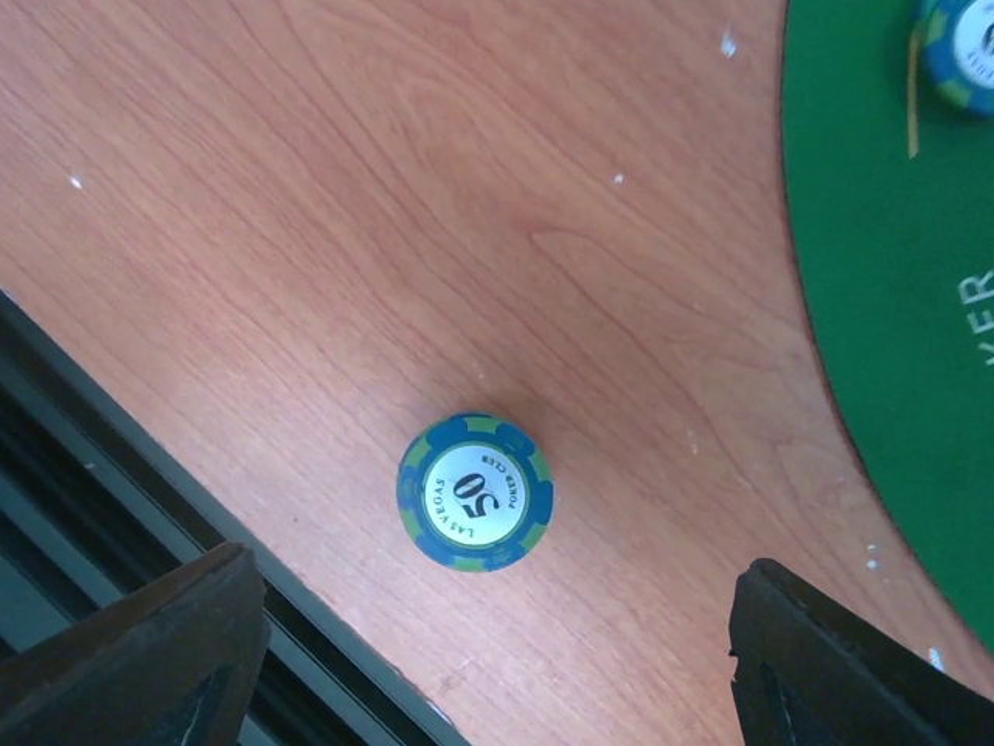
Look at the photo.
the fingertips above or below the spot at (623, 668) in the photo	above
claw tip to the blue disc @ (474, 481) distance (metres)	0.061
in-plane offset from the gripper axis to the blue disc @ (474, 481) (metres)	left 0.008; down 0.021
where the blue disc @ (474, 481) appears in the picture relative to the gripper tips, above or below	above
